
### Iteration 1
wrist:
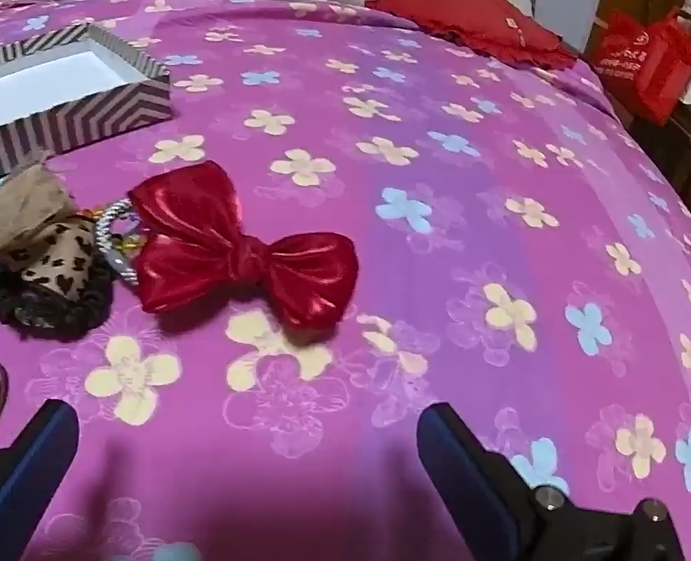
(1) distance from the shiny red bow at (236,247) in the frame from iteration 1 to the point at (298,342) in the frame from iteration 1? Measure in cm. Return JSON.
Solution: {"value_cm": 4.9}
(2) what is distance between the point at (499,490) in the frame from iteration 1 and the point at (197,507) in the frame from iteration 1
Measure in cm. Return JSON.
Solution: {"value_cm": 10.0}

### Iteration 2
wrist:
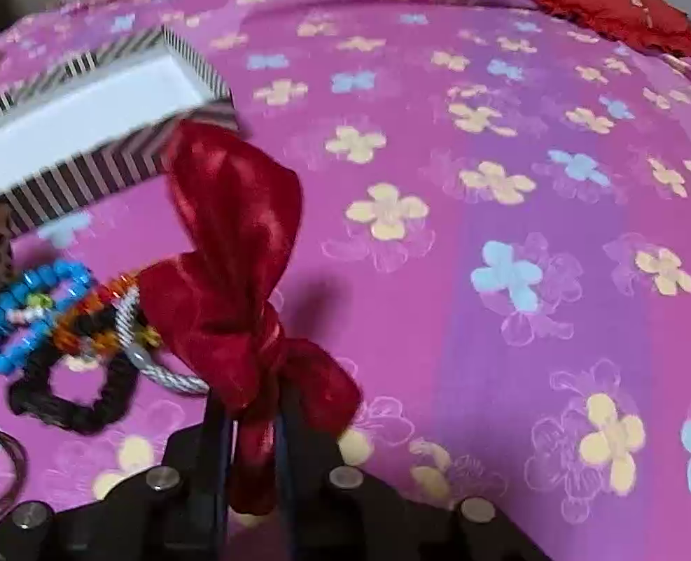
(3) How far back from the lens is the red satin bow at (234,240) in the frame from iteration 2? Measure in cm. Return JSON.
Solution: {"value_cm": 10.8}

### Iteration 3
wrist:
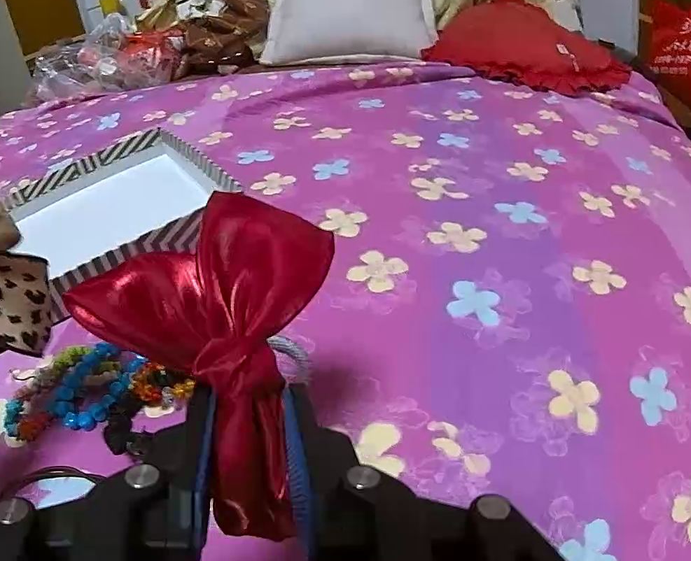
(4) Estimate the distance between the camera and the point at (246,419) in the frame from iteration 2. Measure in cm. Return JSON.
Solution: {"value_cm": 10.6}
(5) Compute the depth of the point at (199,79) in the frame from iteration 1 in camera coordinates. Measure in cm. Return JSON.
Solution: {"value_cm": 34.7}

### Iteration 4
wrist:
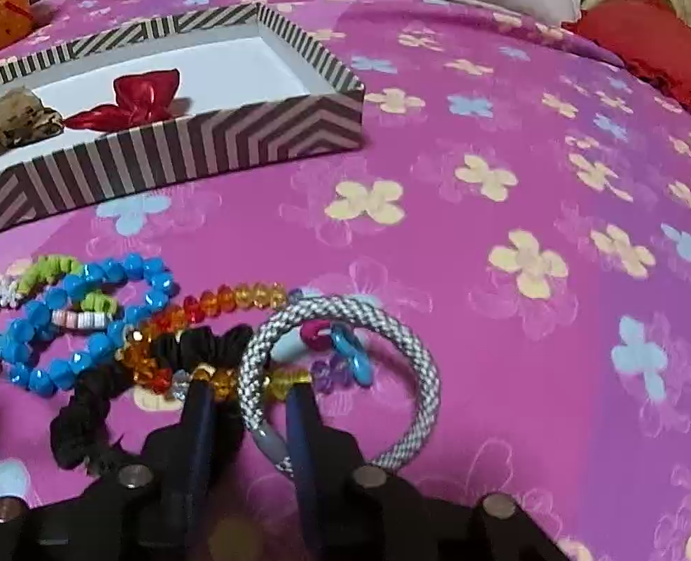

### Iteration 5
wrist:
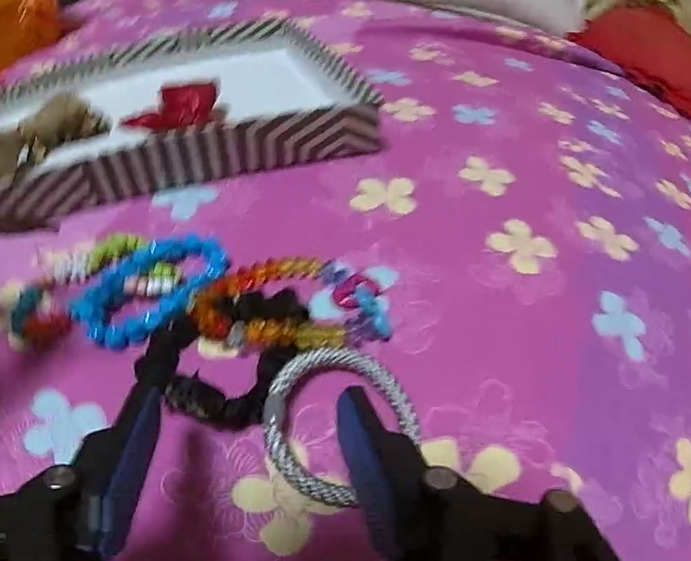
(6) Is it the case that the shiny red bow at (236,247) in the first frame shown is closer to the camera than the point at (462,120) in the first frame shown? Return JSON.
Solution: {"value": true}
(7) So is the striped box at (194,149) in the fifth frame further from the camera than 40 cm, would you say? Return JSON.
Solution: {"value": false}
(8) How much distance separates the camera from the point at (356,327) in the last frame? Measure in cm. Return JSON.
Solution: {"value_cm": 17.5}
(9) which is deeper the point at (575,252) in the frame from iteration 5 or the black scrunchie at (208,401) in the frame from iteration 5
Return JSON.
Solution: {"value": "point at (575,252) in the frame from iteration 5"}
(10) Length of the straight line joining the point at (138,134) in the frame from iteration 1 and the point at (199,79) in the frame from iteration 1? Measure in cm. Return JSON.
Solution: {"value_cm": 11.5}
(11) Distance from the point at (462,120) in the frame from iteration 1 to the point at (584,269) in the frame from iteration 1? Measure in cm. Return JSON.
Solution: {"value_cm": 19.5}
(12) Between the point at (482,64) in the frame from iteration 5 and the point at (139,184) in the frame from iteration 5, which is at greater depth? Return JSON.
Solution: {"value": "point at (482,64) in the frame from iteration 5"}
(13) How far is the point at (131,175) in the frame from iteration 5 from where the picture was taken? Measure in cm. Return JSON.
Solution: {"value_cm": 21.7}
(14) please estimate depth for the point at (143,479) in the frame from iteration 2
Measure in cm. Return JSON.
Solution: {"value_cm": 6.9}
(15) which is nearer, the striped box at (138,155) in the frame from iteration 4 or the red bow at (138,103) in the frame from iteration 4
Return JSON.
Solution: {"value": "striped box"}
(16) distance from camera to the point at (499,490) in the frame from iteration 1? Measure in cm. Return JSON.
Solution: {"value_cm": 7.9}
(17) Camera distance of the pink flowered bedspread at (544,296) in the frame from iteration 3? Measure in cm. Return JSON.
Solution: {"value_cm": 27.2}
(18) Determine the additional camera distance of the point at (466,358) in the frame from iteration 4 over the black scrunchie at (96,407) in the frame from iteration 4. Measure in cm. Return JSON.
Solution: {"value_cm": 3.5}
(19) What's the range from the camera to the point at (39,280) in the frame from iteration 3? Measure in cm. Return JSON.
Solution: {"value_cm": 16.4}
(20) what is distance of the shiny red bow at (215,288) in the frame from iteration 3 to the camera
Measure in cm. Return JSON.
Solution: {"value_cm": 12.1}
